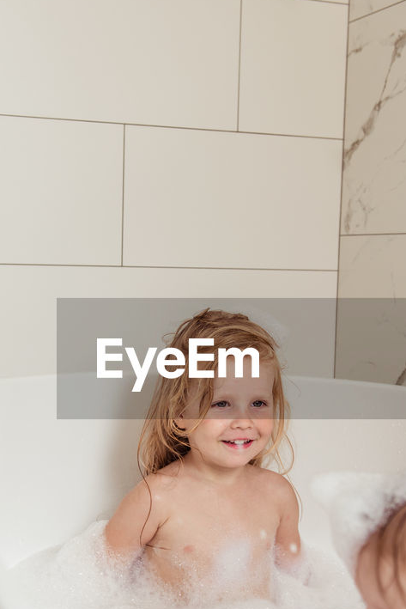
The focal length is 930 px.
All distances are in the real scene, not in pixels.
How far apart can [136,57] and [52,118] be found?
20 centimetres

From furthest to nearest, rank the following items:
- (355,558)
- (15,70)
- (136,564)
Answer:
1. (15,70)
2. (136,564)
3. (355,558)

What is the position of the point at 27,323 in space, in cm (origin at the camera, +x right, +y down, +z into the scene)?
(-33, 4, 173)

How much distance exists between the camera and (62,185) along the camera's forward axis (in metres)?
1.74

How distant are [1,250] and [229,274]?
456 millimetres

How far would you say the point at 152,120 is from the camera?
1.80 meters

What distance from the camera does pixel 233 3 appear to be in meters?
1.85

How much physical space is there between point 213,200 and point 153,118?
20 centimetres

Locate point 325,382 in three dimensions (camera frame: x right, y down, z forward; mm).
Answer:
(212, 135, 1618)

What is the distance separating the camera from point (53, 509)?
5.06ft

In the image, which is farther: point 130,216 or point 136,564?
point 130,216

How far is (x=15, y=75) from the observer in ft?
5.58

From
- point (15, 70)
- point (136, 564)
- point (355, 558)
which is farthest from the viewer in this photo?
point (15, 70)

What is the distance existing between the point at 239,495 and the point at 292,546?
0.11 meters

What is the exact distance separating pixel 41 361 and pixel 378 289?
67 centimetres

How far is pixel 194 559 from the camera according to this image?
4.53ft

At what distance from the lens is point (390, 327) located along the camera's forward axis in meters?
1.80

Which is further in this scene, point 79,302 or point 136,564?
point 79,302

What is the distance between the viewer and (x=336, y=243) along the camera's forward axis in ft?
6.46

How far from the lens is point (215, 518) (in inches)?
55.9

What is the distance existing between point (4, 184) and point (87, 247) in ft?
0.63

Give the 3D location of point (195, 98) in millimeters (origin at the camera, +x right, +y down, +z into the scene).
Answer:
(-16, -397, 1831)
